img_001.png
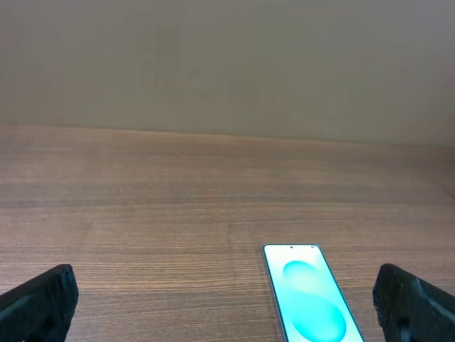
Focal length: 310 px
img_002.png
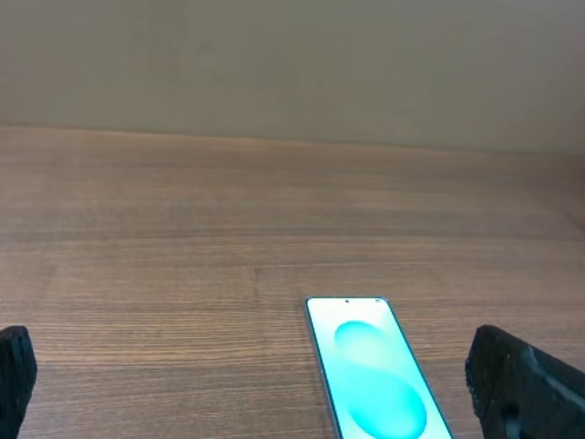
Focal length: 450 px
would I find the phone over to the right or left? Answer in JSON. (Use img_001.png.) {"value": "right"}
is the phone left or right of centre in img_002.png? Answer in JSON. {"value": "right"}
